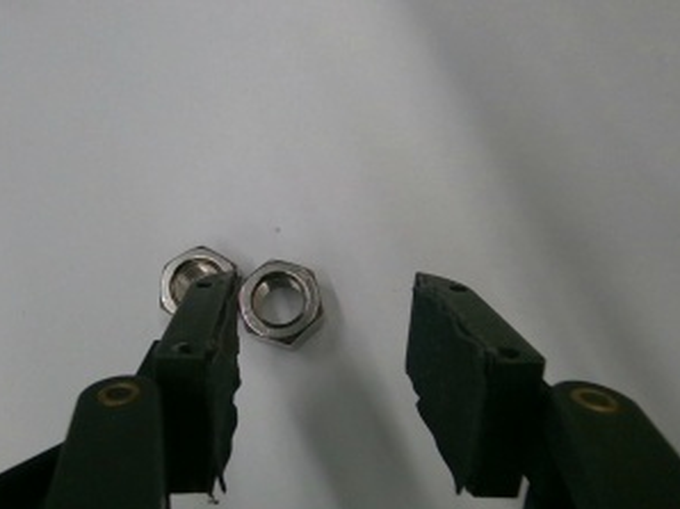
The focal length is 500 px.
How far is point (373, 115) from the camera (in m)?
0.155
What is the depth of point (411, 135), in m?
0.152
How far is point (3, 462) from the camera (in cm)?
13.7
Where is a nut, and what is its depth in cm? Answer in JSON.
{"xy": [281, 275], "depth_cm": 13.7}
